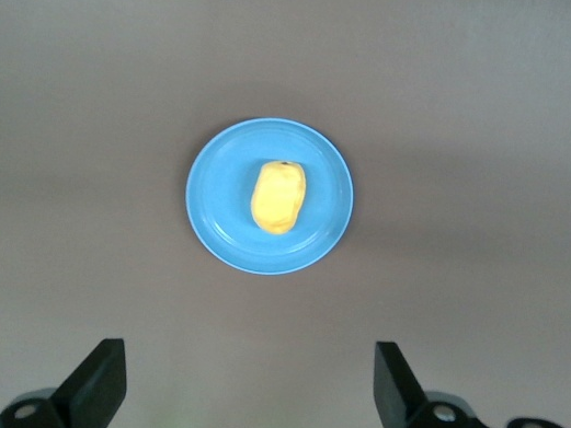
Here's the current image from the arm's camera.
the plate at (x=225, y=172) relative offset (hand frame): 2 inches to the left, 2 inches up, 14 inches forward
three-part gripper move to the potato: 0 inches to the right, 1 inch up, 12 inches forward
